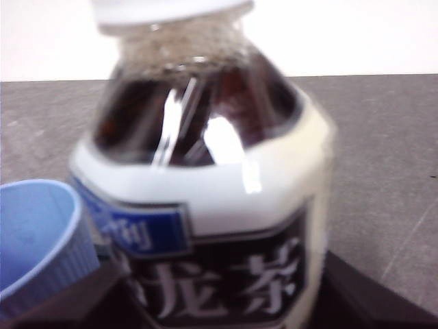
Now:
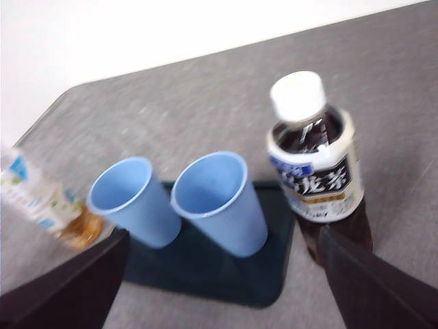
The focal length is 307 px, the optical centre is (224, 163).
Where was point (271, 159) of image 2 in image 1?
[77, 187]
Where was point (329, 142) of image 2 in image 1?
[255, 140]
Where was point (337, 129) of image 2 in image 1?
[284, 110]
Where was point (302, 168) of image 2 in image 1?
[150, 224]
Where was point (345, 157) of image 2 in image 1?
[304, 211]
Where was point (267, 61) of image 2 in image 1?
hidden
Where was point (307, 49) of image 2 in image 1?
hidden
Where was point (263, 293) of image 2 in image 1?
out of view
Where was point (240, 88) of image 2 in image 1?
hidden
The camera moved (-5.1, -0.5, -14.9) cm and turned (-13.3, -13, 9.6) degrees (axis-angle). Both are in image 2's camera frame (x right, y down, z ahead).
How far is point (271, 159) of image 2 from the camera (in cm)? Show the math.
Same point in image 1: (77, 187)
Lens distortion: small
Without the rotation = (77, 187) rotated by (13.3, 13, -9.6) degrees = (155, 133)
Disparity in x = 155 - 271 = -116 px
Pixels from centre = 155 - 224 = -69 px
Depth = (focal length * move right - pixels from centre * move ahead) / disparity = (307 * (-5.1) - (-69) * (-14.9)) / (-116) = (-1565.7 - 1028.1) / (-116) = -2593.8 / (-116) = 22.4 cm
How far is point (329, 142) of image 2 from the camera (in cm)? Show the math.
Same point in image 1: (255, 140)
Lens distortion: small
Without the rotation = (255, 140) rotated by (13.3, 13, -9.6) degrees = (321, 51)
Disparity in y = 51 - 142 = -91 px
Pixels from centre = 51 - 163 = -112 px
Depth = (focal length * move down - pixels from centre * move ahead) / disparity = (307 * (-0.5) - (-112) * (-14.9)) / (-91) = (-153.5 - 1668.8) / (-91) = -1822.3 / (-91) = 20.0 cm
